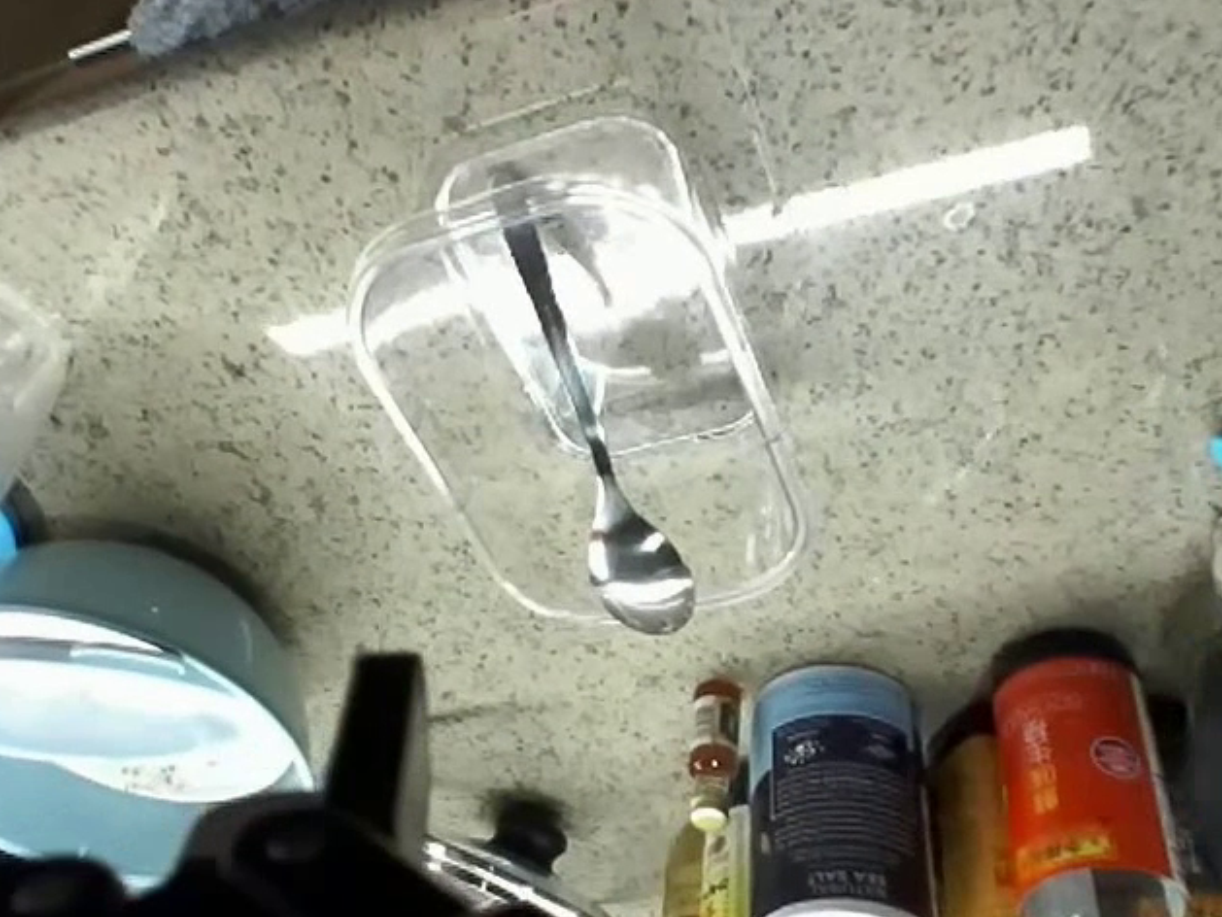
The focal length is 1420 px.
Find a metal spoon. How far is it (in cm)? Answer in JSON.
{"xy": [640, 568], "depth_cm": 55.3}
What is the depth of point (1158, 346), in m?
0.545
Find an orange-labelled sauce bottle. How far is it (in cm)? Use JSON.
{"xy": [1081, 762], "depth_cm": 61.0}
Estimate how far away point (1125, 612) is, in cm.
65.2
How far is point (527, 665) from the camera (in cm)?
73.0
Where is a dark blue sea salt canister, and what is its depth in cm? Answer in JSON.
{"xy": [846, 822], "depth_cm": 64.0}
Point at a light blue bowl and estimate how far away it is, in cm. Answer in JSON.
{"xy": [154, 607], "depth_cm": 61.7}
